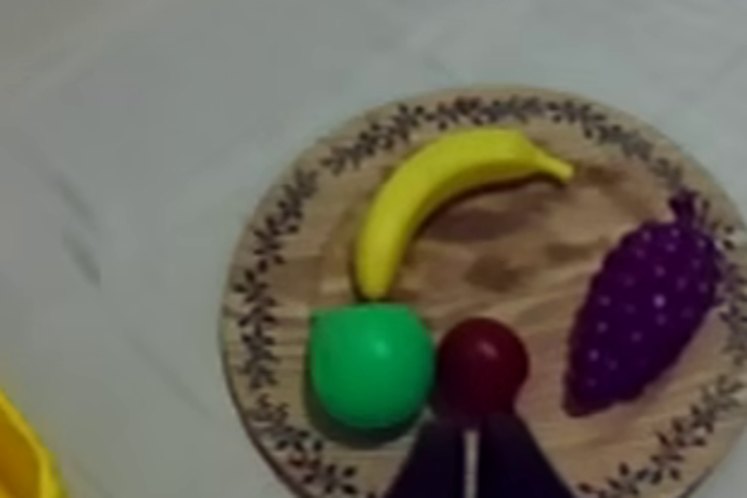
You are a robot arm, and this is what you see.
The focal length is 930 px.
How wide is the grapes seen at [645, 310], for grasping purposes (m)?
0.064
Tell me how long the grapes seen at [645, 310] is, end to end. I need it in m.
0.127
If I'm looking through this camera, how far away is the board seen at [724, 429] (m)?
0.491
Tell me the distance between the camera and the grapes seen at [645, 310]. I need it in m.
0.494
